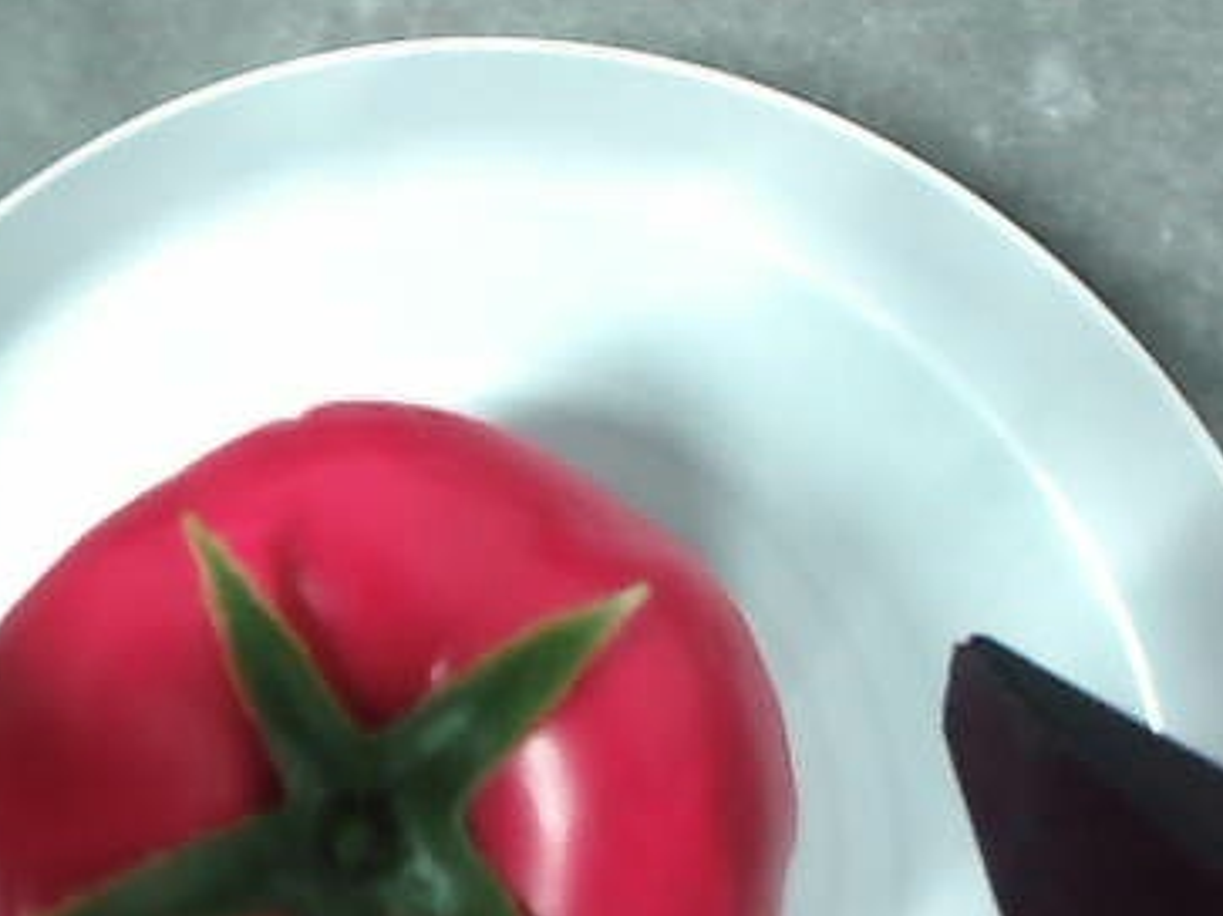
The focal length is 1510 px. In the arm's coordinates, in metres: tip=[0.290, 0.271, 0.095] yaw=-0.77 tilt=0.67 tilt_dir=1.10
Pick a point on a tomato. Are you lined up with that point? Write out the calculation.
Tomato: pixel (112, 749)
Spot straight below the gripper: (416, 690)
Gap right in the image: about -0.024 m
Gap up in the image: about -0.005 m
Image right, in the arm's axes = (cos(yaw), sin(yaw)) = (cos(-0.77), sin(-0.77)) = (0.718, -0.696)
Image up, in the arm's axes = (-sin(yaw), cos(yaw)) = (0.696, 0.718)
Move = gap right * image right + gap up * image up = -0.024 * (0.718, -0.696) + (-0.005) * (0.696, 0.718) = (-0.021, 0.013) m
New position = tip + move = (0.290, 0.271) + (-0.021, 0.013) = (0.269, 0.284) m
Distance to move = sqrt((-0.021)^2 + 0.013^2) = 0.025 m
Lined up (within 0.02 m)? 0.025 >= 0.02, so no
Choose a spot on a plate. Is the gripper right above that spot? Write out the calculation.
Plate: pixel (635, 260)
Spot straight below the gripper: (416, 690)
Gap right in the image: about 0.015 m
Gap up in the image: about 0.054 m
Image right, in the arm's axes = (cos(yaw), sin(yaw)) = (cos(-0.77), sin(-0.77)) = (0.718, -0.696)
Image up, in the arm's axes = (-sin(yaw), cos(yaw)) = (0.696, 0.718)
Move = gap right * image right + gap up * image up = 0.015 * (0.718, -0.696) + 0.054 * (0.696, 0.718) = (0.048, 0.028) m
New position = tip + move = (0.290, 0.271) + (0.048, 0.028) = (0.338, 0.299) m
Distance to move = sqrt(0.048^2 + 0.028^2) = 0.056 m
Lined up (within 0.02 m)? 0.056 >= 0.02, so no
